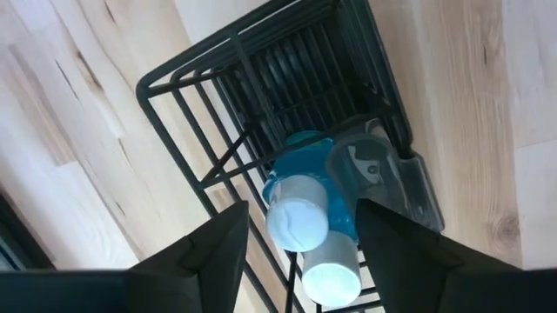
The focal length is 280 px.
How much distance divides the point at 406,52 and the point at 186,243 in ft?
0.527

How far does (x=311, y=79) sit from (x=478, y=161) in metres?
0.121

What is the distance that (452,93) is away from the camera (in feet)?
0.557

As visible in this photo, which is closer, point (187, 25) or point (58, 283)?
point (58, 283)

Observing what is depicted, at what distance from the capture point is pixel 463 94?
0.555ft

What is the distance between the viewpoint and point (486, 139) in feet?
0.580

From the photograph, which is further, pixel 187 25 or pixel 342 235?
pixel 187 25

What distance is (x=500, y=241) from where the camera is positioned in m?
0.200

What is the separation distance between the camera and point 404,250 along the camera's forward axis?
7.3cm

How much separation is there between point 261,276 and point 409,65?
0.199 meters

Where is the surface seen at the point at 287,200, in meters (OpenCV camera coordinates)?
(0.003, 0.014, 0.098)

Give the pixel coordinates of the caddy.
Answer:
[262,79]

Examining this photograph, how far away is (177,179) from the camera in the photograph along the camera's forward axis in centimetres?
22.0

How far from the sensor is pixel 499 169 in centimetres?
18.2

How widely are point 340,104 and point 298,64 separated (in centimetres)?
3.6

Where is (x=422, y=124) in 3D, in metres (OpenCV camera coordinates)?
(0.091, -0.022, 0.179)

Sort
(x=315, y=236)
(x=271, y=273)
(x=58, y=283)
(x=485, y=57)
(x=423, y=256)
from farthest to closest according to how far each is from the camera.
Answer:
(x=271, y=273) > (x=485, y=57) > (x=315, y=236) > (x=423, y=256) > (x=58, y=283)

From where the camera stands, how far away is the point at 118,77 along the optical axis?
196 millimetres
